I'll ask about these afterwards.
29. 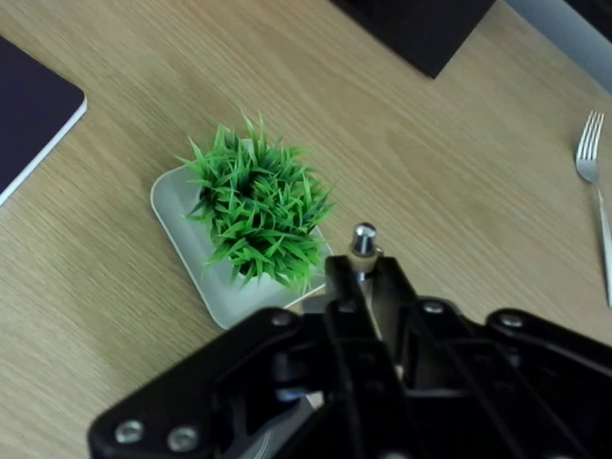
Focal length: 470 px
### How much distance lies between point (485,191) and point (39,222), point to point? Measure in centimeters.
39.1 centimetres

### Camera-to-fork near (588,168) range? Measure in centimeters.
50.5 centimetres

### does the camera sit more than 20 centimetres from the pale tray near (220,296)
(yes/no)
Yes

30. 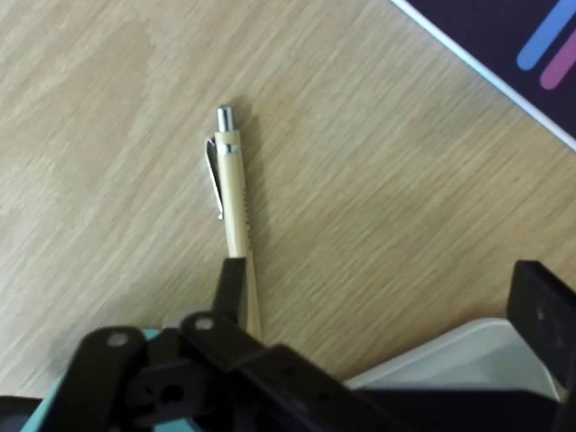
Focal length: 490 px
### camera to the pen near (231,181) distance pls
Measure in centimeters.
21.7 centimetres

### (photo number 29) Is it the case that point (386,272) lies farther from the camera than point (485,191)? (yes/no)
No

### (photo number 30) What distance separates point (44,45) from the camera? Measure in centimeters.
20.4 centimetres

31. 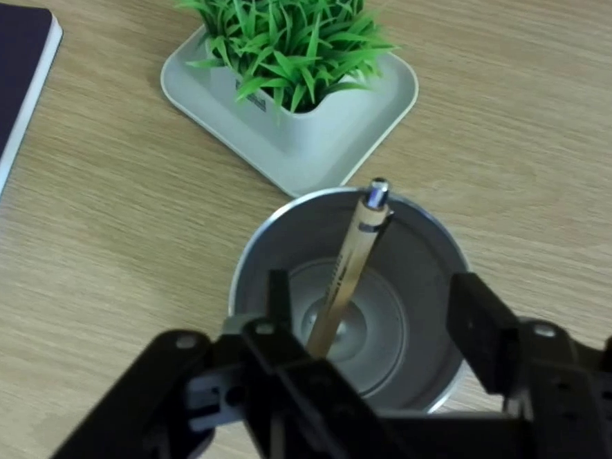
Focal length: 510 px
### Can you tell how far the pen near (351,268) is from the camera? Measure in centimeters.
18.2 centimetres

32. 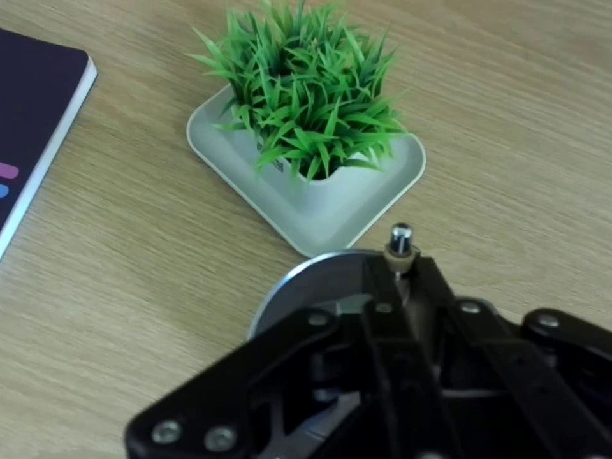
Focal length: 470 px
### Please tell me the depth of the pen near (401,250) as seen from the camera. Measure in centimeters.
16.0 centimetres

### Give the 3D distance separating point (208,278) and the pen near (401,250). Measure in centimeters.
15.7 centimetres

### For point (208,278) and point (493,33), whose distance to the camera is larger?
Point (493,33)

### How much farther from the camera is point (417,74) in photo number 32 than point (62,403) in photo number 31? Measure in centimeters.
6.7 centimetres

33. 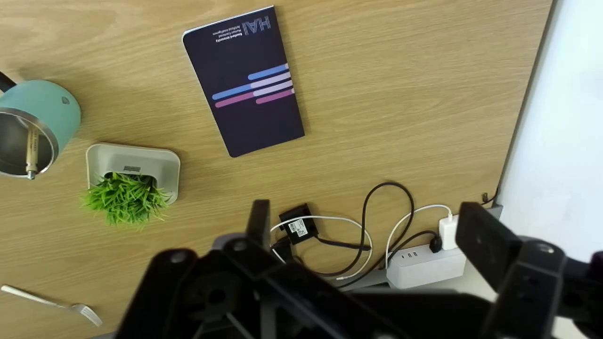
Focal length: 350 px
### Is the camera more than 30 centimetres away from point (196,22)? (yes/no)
Yes

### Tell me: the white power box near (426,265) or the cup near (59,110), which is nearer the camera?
The cup

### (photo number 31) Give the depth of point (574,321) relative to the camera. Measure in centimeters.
28.3 centimetres

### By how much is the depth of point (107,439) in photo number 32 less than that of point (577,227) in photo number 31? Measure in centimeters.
4.0 centimetres

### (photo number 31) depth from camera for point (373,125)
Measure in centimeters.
30.8 centimetres

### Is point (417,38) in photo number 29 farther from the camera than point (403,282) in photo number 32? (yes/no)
Yes

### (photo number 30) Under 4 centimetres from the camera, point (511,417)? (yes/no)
No

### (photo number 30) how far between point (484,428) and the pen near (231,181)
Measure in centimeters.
15.3 centimetres

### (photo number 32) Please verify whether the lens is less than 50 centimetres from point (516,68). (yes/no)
Yes

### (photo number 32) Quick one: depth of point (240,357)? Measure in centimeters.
10.5 centimetres

